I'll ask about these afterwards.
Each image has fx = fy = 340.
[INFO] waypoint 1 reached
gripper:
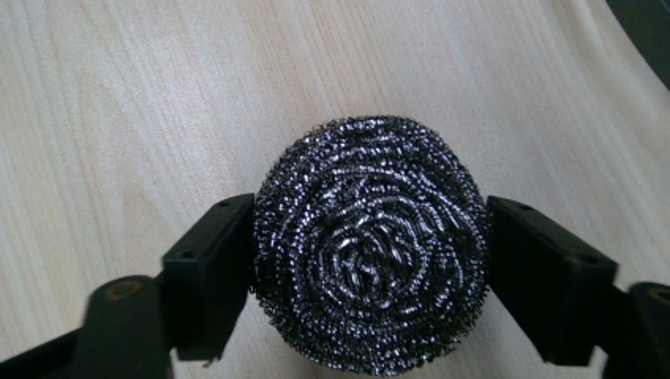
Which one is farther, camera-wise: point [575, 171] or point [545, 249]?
point [575, 171]
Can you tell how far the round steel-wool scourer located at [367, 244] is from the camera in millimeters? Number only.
72
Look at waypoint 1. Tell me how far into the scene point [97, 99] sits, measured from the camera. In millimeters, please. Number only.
113
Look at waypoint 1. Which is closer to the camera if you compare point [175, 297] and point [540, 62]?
point [175, 297]
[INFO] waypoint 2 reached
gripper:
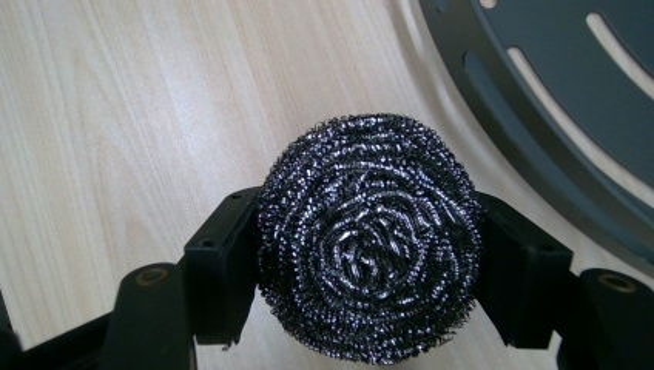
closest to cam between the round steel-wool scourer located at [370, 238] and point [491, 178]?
round steel-wool scourer located at [370, 238]
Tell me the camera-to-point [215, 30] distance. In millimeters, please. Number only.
160
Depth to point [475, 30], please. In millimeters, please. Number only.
126
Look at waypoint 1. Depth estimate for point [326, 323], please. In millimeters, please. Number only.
77
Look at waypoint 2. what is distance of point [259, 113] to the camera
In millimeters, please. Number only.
157
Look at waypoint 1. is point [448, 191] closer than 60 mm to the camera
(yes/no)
No
